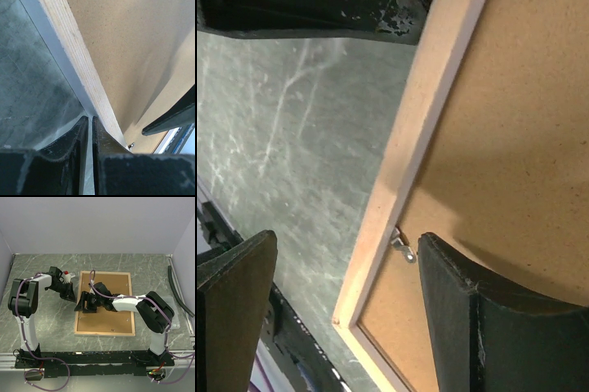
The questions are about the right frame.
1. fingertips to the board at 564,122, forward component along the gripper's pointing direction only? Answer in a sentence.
The board at 564,122 lies ahead of the gripper tips, along the gripper axis, by 0.2 in.
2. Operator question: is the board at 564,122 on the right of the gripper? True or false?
true
